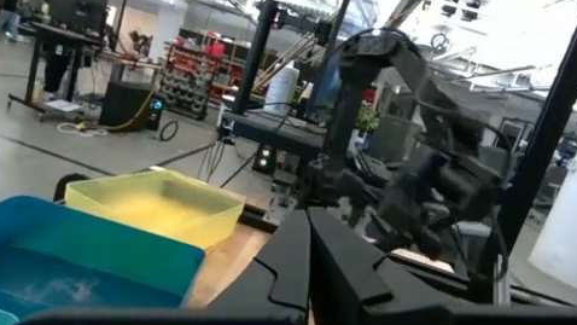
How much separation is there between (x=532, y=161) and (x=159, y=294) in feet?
2.194

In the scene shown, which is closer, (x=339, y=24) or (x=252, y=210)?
(x=252, y=210)

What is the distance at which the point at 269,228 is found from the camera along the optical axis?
2.624 ft

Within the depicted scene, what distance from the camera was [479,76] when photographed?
4762 mm

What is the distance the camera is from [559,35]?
173.53 inches

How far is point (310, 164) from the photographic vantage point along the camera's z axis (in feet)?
2.510

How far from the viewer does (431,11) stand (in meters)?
4.761

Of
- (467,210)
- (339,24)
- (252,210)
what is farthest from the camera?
(339,24)

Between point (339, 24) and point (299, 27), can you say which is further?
point (299, 27)

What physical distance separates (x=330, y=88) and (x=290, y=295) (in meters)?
1.082

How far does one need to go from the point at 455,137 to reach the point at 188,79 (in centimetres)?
506.1

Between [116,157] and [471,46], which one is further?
[471,46]

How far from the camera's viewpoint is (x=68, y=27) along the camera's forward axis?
3987mm

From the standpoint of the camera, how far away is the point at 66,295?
1.402 feet

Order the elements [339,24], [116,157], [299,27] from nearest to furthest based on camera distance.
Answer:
[339,24]
[299,27]
[116,157]

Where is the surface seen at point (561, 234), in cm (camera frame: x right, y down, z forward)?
(251.9, 66.8, 371.7)

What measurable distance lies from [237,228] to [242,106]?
668 millimetres

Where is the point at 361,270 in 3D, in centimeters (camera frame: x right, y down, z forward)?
(1.3, 1.9, 7.1)

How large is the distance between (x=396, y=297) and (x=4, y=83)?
623.9 cm

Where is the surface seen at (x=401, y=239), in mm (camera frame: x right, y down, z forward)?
(165, 114, 586)

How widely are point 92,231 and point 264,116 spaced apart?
1022mm

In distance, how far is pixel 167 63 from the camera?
5.229m

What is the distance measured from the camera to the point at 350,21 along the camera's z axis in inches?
42.64
